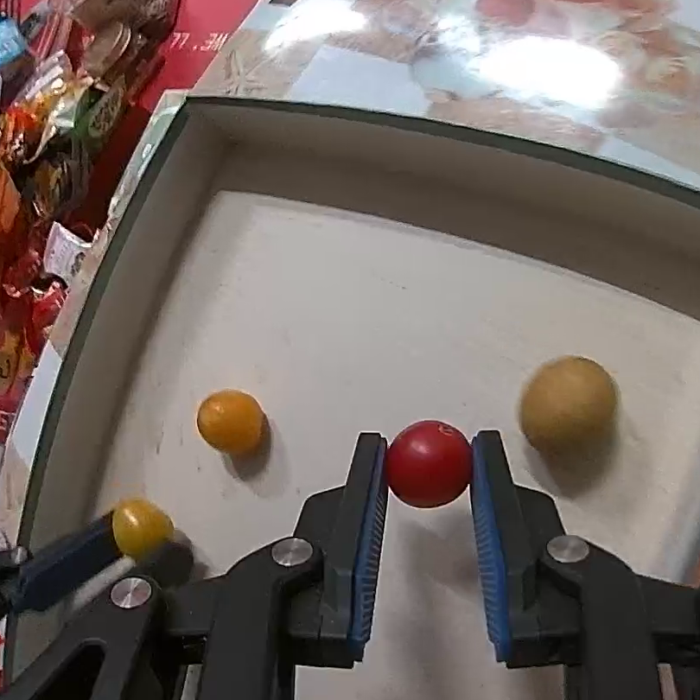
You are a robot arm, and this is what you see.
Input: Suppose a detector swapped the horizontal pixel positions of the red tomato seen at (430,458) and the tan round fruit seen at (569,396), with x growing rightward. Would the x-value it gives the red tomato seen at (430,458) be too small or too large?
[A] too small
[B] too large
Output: B
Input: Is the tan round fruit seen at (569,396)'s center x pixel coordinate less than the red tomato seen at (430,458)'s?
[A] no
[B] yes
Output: A
